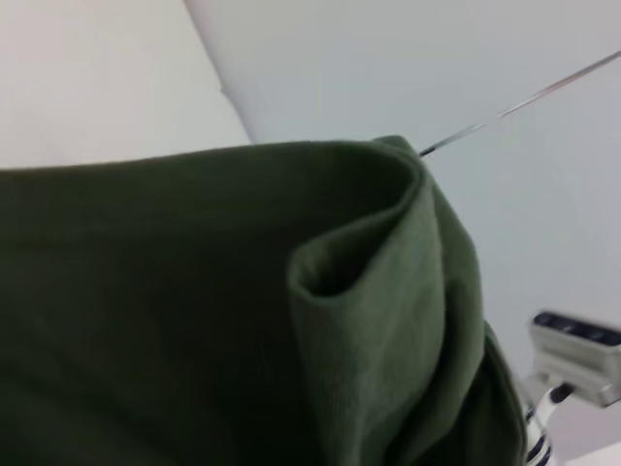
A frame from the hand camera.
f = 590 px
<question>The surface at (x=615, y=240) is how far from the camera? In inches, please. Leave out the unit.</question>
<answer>24.8</answer>
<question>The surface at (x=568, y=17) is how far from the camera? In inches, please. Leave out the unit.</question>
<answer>25.1</answer>
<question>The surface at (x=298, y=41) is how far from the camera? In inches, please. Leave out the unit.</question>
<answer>28.2</answer>
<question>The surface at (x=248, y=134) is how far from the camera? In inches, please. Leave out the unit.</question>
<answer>28.9</answer>
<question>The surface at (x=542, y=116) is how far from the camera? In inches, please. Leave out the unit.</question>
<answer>25.4</answer>
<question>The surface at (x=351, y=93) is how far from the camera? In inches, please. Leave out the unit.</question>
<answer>27.5</answer>
